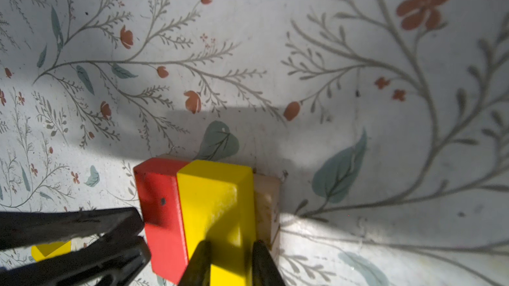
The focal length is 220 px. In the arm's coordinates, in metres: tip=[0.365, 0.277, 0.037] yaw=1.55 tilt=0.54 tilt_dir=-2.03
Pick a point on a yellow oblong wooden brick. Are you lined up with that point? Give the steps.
Yellow oblong wooden brick: pixel (216, 187)
Spot straight below the gripper: (230, 252)
Gap right in the image ≈ -0.005 m
Gap up in the image ≈ 0.030 m
Image right, in the arm's axes = (cos(yaw), sin(yaw)) = (cos(1.55), sin(1.55)) = (0.021, 1.000)
Image up, in the arm's axes = (-sin(yaw), cos(yaw)) = (-1.000, 0.021)
Move = gap right × image right + gap up × image up = -0.005 × (0.021, 1.000) + 0.030 × (-1.000, 0.021) = (-0.030, -0.004) m
Goal = tip + move = (0.365, 0.277) + (-0.030, -0.004) = (0.335, 0.273) m
Length of the move = √((-0.030)² + (-0.004)²) = 0.030 m
Lined up (within 0.02 m)? 0.030 ≥ 0.02, so no
